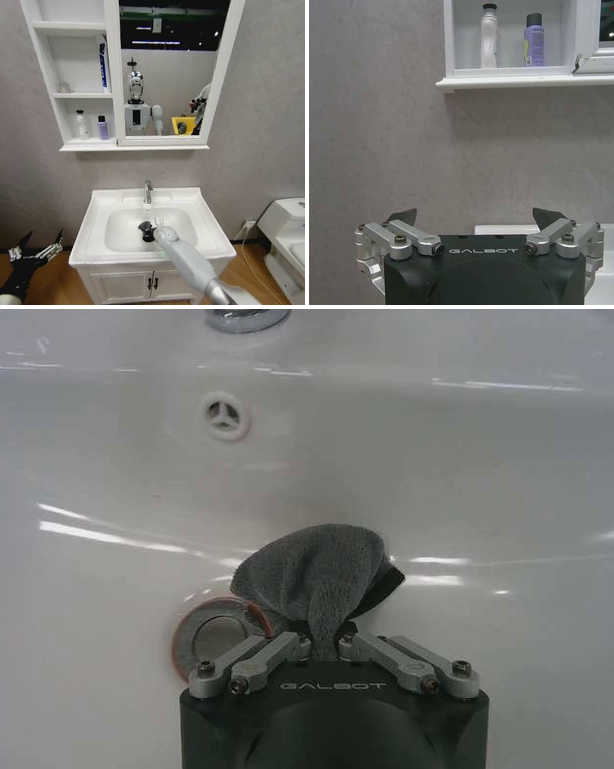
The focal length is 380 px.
> Estimate the distance from the camera to the spot at pixel (258,461). (in m) Leave out the unit.
0.224
> Estimate the distance from the camera to the spot at pixel (87,419). (in m) Leave out the unit.
0.233
> So how far is the spot at pixel (344,341) from the spot at pixel (166,587)? (in m) Leave out the unit.
0.187
> distance from camera to the spot at pixel (67,447)? (in m) Leave out the unit.
0.250
> Which is the more faraway one, the spot at pixel (166,587) or the spot at pixel (344,341)?
spot at pixel (166,587)
